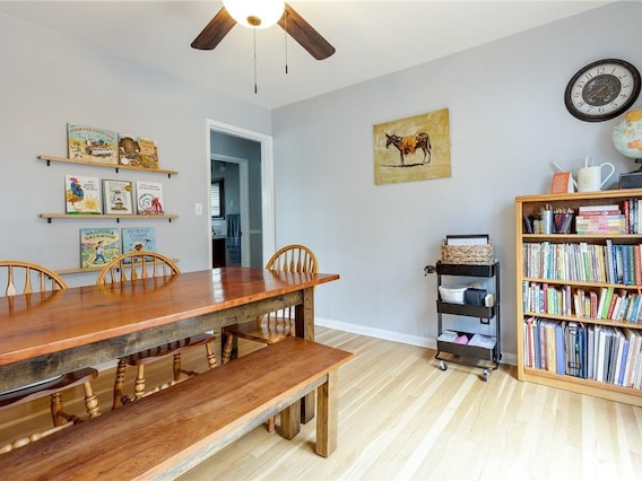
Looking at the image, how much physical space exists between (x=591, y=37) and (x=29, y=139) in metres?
3.63

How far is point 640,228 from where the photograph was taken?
5.87 ft

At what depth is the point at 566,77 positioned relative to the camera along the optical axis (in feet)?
7.09

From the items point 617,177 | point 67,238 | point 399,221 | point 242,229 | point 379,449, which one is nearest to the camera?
point 379,449

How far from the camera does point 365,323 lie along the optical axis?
315 centimetres

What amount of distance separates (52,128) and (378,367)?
2762mm

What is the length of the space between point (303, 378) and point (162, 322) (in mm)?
575

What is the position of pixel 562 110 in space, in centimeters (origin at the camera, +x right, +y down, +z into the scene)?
(159, -86, 218)

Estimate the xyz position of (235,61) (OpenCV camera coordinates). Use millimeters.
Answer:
(-678, -1430, 2707)

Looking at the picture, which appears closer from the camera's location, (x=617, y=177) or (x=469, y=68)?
(x=617, y=177)

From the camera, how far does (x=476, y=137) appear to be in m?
2.50

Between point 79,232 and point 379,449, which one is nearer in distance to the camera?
point 379,449

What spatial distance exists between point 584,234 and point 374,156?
169cm

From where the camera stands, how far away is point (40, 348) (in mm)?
788

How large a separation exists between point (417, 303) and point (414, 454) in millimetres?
1457

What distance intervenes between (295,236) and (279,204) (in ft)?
1.39

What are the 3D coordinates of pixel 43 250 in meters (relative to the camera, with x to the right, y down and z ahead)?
(-1.83, 0.06, 2.27)

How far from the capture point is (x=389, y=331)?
2.99m

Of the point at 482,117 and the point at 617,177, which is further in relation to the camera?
the point at 482,117

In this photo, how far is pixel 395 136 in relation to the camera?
289 centimetres

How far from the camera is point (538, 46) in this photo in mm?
2250

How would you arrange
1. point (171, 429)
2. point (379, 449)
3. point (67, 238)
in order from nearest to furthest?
point (171, 429)
point (379, 449)
point (67, 238)

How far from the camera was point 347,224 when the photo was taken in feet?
10.7
